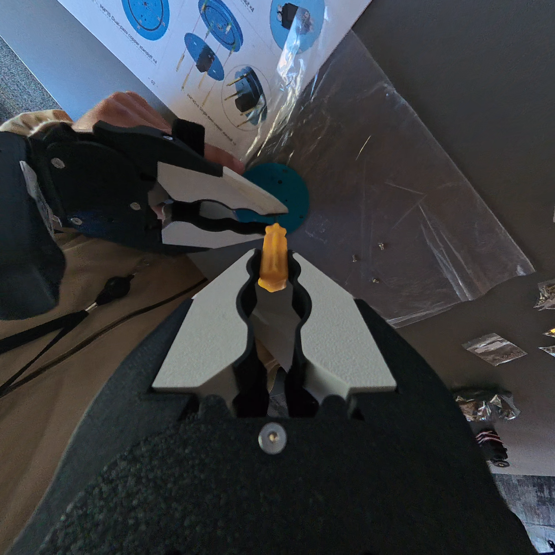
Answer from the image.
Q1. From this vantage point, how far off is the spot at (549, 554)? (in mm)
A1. 2587 mm.

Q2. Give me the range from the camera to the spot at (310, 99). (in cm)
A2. 20 cm.

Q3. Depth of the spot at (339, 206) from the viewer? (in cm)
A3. 24 cm.

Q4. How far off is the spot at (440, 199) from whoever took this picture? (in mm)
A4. 219 mm.

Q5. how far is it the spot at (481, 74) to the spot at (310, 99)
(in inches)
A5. 5 in.

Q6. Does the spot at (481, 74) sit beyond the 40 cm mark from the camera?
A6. No.

